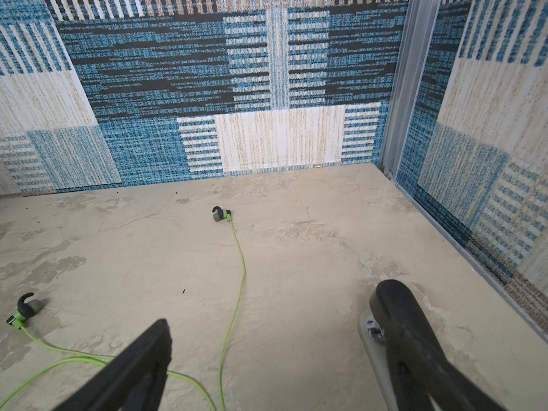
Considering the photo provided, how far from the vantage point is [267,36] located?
0.396 meters

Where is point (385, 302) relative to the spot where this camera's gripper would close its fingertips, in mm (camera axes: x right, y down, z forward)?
(80, 16, 73)

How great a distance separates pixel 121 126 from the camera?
1.450 ft

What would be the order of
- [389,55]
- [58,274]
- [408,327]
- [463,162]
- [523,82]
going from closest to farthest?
[408,327] → [523,82] → [58,274] → [463,162] → [389,55]

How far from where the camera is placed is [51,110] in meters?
0.420

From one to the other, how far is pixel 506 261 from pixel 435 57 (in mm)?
286

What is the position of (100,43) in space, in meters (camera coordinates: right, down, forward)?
(-0.283, -0.247, 0.381)

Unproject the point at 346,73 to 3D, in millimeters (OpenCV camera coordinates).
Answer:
(137, -232, 432)

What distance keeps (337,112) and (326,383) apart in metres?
0.426

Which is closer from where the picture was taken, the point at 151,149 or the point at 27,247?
the point at 27,247

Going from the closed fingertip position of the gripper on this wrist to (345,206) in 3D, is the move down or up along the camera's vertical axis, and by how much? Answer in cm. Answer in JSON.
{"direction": "up", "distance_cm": 4.8}

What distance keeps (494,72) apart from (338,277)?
29.0cm

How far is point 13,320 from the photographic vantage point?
0.232 meters

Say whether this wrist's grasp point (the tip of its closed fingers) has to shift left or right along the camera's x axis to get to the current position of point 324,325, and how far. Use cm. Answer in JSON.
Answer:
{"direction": "right", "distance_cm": 4.7}

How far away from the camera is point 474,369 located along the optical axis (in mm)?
184

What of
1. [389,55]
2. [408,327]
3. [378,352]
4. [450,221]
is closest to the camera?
[408,327]

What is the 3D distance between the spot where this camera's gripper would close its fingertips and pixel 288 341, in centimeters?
13.4

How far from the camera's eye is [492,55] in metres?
0.266

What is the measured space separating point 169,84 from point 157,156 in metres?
0.132

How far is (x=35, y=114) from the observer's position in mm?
421

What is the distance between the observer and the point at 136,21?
14.60 inches

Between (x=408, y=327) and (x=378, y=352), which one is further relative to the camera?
(x=378, y=352)

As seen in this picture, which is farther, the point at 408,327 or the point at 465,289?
the point at 465,289

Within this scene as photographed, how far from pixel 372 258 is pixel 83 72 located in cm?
53.6

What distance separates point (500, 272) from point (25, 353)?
521 millimetres

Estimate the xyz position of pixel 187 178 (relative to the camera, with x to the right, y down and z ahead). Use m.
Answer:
(-0.184, -0.053, 0.498)

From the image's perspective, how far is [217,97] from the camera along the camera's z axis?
435 millimetres
